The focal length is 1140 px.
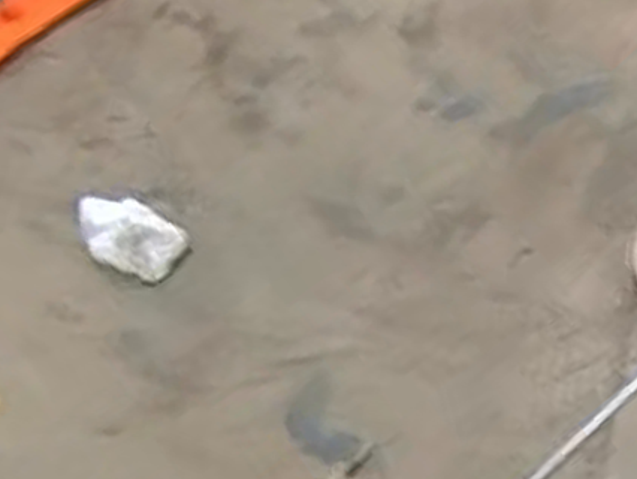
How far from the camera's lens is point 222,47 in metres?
1.023

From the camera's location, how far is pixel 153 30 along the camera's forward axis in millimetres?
1039

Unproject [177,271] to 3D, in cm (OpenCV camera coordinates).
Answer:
(-11.1, 2.5, 91.7)

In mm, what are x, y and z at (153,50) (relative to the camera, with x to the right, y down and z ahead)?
(-148, -170, 1027)

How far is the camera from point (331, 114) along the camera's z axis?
98.7 cm

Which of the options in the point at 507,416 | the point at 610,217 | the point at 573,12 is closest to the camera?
the point at 507,416

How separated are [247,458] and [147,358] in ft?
0.364

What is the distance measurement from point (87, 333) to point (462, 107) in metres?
0.367

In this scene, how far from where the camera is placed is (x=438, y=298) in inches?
35.43

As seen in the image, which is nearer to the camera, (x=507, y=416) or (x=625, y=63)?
(x=507, y=416)

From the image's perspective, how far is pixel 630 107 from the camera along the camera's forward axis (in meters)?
0.985

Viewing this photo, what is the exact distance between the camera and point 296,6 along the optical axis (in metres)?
1.043

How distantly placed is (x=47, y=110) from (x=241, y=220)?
0.207 m

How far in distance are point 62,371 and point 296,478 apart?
19.7 centimetres

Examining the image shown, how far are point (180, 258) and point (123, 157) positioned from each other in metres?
0.113

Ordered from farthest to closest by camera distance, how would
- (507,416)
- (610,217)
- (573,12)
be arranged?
(573,12), (610,217), (507,416)

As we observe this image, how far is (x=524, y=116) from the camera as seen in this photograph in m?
0.987

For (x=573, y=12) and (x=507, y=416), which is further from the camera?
(x=573, y=12)

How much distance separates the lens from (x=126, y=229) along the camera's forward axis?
900mm

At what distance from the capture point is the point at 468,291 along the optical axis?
90.2 centimetres

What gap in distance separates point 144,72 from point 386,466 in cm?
41.4

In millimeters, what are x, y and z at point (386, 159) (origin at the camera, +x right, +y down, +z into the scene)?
(58, -68, 965)

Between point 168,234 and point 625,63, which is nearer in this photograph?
point 168,234
